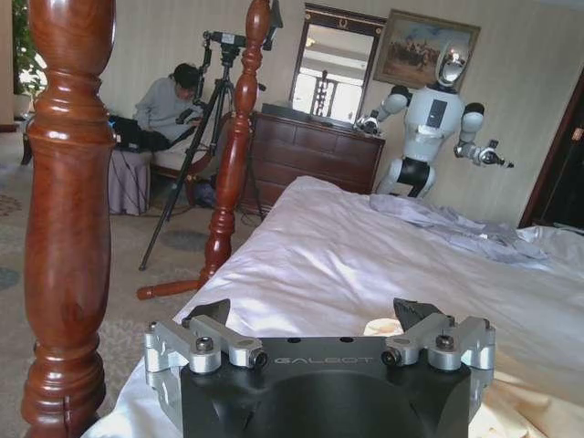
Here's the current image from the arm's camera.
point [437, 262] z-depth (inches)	35.9
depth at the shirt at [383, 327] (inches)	19.2
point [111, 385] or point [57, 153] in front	point [57, 153]
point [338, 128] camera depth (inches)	122.9
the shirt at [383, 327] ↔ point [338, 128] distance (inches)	111.0
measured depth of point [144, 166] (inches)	100.2
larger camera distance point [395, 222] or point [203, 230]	point [203, 230]
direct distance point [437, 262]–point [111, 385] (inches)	40.6
